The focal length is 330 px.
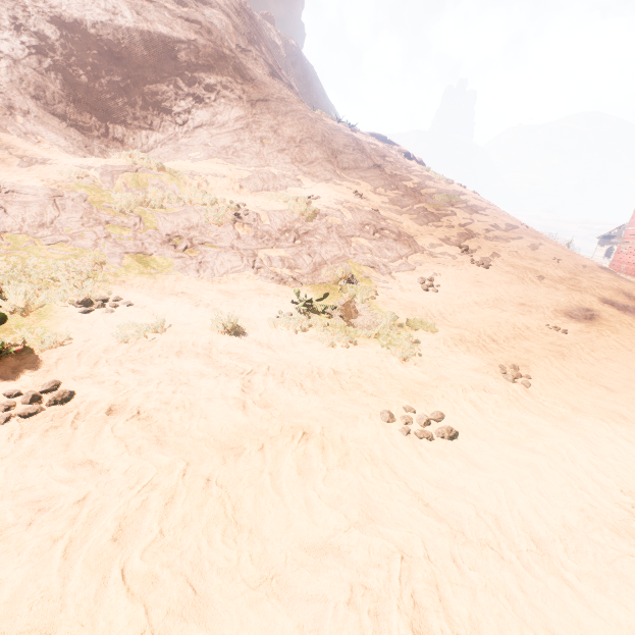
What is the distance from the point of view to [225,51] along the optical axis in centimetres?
1582

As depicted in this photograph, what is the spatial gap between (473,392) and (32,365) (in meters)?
5.76

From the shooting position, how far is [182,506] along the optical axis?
2.41 metres

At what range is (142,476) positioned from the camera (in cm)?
261

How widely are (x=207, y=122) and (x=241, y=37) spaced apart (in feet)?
57.6

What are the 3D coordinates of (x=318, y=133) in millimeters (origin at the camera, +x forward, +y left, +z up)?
(15261, -45, 8639)

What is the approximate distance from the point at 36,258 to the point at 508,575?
8.19m

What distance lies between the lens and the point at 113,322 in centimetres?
517

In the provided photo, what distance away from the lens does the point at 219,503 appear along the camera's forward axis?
8.16 feet

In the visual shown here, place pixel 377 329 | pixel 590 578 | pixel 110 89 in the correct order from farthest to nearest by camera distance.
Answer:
pixel 110 89 → pixel 377 329 → pixel 590 578

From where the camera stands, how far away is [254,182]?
12.1 meters

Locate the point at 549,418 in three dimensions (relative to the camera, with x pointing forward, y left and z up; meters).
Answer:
(4.56, -3.22, -1.40)

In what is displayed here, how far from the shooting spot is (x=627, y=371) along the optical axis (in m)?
6.46

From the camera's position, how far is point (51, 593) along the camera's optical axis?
1809 millimetres

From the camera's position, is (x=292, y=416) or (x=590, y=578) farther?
(x=292, y=416)

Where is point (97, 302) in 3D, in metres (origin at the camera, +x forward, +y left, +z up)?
(5.49, 3.73, 0.26)

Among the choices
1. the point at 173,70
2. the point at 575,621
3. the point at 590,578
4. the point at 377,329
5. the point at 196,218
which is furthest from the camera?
the point at 173,70

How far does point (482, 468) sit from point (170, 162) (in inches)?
548

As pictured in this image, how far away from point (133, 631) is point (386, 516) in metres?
1.81

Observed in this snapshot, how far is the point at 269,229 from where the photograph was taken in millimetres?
9399

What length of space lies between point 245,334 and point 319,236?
205 inches

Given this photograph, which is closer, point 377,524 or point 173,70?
point 377,524

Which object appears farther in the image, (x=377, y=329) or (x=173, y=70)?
(x=173, y=70)
